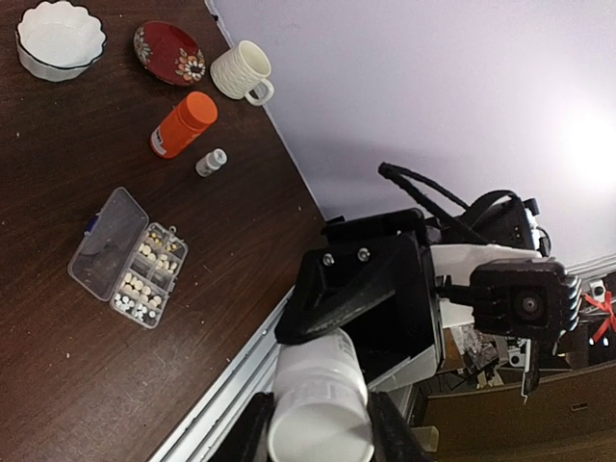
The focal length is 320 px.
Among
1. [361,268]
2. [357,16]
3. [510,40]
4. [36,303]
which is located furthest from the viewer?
[357,16]

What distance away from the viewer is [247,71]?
54.2 centimetres

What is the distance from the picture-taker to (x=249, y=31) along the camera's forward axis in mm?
673

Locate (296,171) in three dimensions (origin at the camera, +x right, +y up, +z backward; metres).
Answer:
(-0.045, 0.156, -0.723)

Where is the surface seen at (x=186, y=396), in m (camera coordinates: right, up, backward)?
(-0.171, -0.203, -0.367)

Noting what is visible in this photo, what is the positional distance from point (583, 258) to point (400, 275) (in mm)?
733

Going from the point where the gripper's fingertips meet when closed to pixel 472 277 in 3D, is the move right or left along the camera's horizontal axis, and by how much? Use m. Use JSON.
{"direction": "right", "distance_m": 0.075}

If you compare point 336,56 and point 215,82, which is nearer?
point 215,82

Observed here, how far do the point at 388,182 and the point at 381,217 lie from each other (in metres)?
0.56

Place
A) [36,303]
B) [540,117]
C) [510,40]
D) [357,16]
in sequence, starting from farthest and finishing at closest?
[357,16] → [540,117] → [510,40] → [36,303]

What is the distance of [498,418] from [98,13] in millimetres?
3276

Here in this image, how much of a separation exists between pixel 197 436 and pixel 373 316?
1.104ft

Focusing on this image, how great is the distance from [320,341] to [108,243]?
32.3cm

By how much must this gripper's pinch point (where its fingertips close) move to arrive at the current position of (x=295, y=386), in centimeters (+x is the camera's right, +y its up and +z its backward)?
(-0.7, 1.2, 0.8)

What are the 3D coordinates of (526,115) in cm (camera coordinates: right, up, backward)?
(42.3, 25.1, -52.7)

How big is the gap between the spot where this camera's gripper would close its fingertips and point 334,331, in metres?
0.04

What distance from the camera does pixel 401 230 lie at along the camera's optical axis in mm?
176

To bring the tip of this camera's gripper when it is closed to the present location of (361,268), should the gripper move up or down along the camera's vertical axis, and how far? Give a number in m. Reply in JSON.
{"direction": "up", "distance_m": 0.039}

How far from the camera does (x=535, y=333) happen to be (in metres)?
0.12

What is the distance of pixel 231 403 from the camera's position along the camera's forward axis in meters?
0.42

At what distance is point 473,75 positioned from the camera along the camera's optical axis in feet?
1.77

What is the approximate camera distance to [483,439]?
2122mm

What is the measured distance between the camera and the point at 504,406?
2.25 meters

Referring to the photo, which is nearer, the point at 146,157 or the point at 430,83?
the point at 146,157

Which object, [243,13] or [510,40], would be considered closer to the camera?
[510,40]

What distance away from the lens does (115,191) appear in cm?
33.4

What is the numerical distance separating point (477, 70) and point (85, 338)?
30.38 inches
